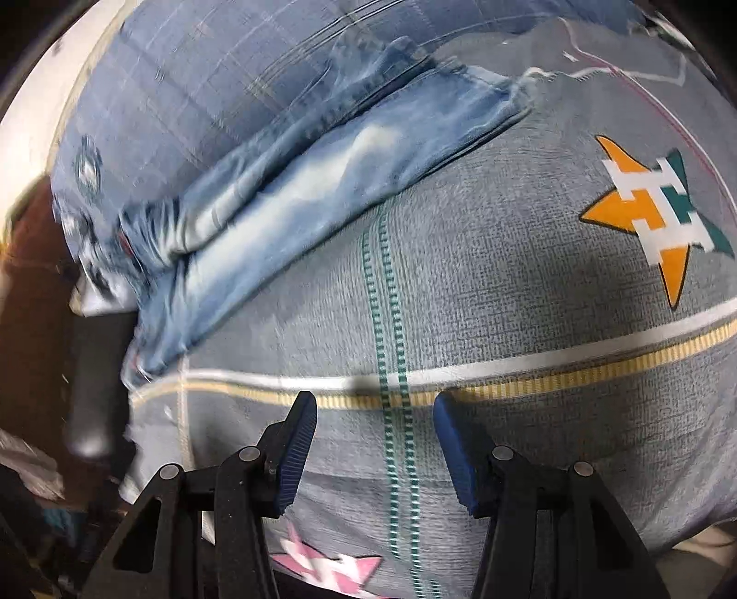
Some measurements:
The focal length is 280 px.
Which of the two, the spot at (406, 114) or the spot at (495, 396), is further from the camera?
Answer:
The spot at (406, 114).
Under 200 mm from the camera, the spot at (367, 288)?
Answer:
Yep.
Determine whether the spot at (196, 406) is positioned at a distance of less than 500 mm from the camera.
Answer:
Yep.
